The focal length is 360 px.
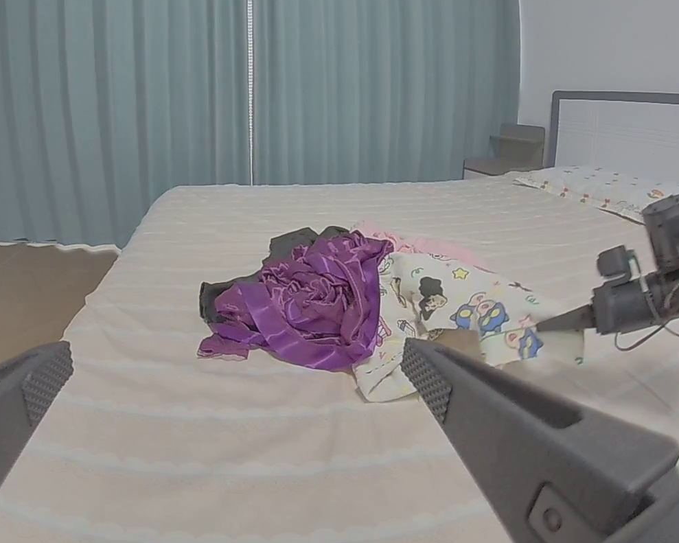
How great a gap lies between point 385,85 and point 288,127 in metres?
0.561

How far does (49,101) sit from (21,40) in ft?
1.181

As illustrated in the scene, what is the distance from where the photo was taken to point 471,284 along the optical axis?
20.55 inches

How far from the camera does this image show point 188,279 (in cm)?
65.3

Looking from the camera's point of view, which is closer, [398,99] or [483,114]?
[398,99]

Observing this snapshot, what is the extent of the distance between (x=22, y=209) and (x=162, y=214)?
3.757 ft

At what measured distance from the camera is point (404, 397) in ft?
1.464

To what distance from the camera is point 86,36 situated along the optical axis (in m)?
1.096

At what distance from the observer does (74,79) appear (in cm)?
116.9

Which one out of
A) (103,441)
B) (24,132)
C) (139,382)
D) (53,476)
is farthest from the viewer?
(24,132)

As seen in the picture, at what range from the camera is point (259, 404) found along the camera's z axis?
412 millimetres

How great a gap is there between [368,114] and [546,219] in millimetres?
1007

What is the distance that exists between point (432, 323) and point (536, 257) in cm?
48.3

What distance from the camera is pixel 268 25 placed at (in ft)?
4.482

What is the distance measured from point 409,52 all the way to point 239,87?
918mm

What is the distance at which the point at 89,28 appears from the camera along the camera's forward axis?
42.74 inches

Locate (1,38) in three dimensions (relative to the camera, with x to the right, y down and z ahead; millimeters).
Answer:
(-1588, -1050, 926)

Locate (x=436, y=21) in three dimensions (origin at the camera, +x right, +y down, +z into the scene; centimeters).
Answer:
(60.5, -127.1, 163.1)

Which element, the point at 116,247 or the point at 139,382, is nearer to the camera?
the point at 139,382

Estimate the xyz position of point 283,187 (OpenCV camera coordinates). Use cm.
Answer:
(-22.1, -33.8, 142.2)

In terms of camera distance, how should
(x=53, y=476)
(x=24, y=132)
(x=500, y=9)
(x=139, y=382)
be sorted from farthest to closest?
(x=500, y=9), (x=24, y=132), (x=139, y=382), (x=53, y=476)

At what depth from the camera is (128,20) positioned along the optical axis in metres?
1.137

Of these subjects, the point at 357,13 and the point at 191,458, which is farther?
the point at 357,13
